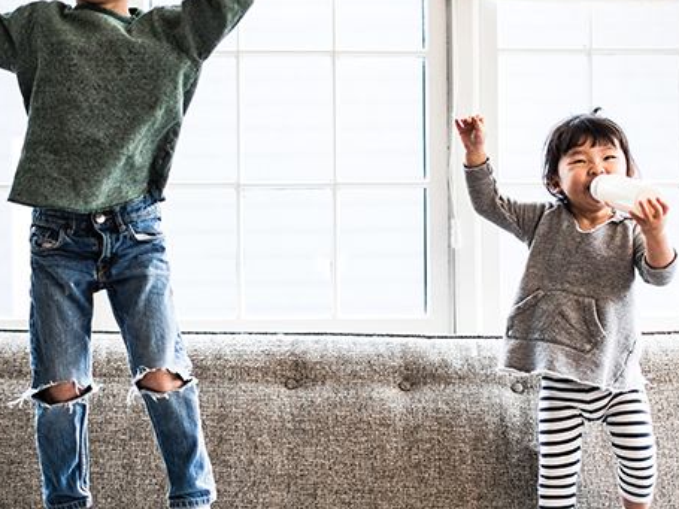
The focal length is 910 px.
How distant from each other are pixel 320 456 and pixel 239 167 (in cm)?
86

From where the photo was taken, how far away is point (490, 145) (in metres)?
2.29

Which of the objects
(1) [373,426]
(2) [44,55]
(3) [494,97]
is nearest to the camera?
(2) [44,55]

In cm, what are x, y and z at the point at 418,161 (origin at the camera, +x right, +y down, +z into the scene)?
(20, -24, 237)

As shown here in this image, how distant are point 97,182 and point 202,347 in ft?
2.18

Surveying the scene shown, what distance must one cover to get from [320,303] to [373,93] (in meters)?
0.57

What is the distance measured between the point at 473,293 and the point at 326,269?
1.25ft

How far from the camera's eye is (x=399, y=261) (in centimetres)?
237

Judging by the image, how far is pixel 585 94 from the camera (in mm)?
2388

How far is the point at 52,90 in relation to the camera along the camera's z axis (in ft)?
4.19

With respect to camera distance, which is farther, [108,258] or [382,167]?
[382,167]

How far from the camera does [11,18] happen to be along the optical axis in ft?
4.43

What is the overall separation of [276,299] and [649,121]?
1081 millimetres

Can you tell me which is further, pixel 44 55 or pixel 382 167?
pixel 382 167

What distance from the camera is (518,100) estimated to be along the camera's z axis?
2.38 metres

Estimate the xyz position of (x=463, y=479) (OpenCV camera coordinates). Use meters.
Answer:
(0.24, 0.43, 1.76)

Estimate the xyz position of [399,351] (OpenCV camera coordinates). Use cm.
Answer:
(12, 20, 189)

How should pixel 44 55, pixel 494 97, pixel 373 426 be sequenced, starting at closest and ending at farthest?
pixel 44 55
pixel 373 426
pixel 494 97

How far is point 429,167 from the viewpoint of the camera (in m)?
2.34

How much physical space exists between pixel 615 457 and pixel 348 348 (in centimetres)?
56

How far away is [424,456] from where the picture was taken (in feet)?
5.82

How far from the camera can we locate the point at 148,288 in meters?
1.34
